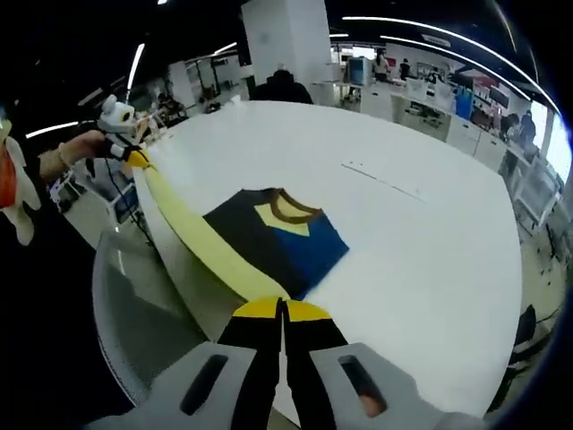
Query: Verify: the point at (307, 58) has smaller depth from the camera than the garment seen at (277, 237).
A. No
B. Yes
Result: A. No
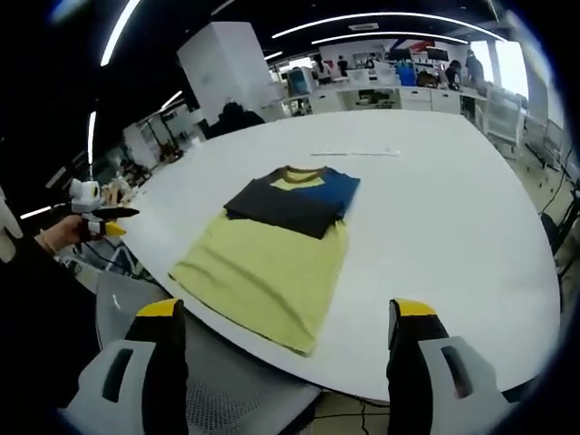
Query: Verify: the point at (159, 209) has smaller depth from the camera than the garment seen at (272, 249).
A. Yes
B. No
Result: B. No
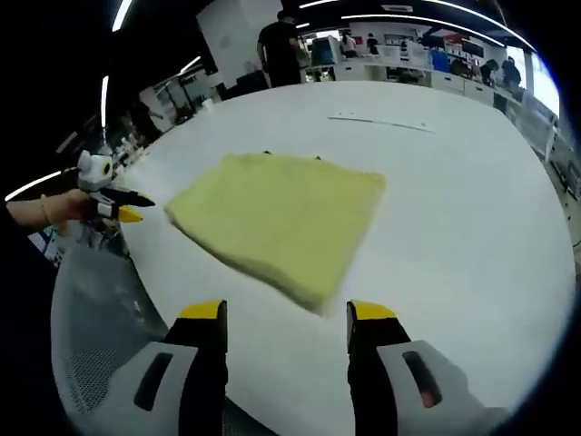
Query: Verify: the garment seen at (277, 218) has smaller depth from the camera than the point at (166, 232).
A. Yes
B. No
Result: A. Yes
